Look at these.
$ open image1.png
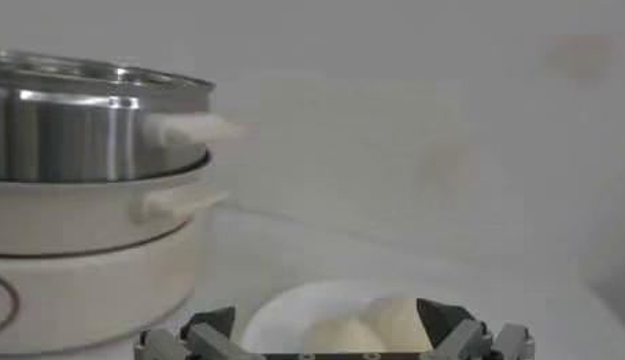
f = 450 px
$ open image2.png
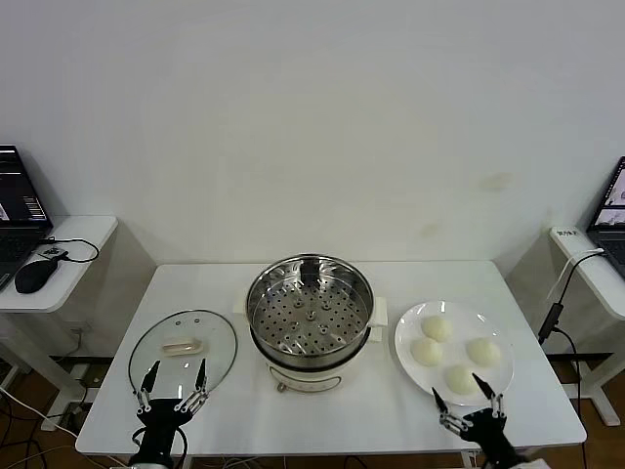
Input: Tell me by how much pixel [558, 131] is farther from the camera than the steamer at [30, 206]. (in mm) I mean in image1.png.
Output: 343
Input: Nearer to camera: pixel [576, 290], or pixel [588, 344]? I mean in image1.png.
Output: pixel [588, 344]
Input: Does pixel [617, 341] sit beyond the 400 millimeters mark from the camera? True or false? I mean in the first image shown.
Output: True.
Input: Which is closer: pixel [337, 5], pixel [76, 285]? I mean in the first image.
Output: pixel [76, 285]
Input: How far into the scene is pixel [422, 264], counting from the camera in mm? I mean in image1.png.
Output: 686
